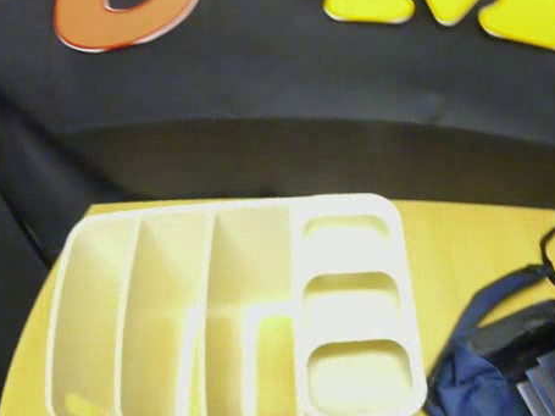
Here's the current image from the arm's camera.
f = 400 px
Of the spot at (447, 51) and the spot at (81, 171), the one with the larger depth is the spot at (81, 171).
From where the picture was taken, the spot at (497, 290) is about 0.445 m away.
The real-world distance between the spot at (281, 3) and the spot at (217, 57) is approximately 0.126 m.
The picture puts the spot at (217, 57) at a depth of 0.526 m.
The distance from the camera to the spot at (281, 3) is 0.452 m.
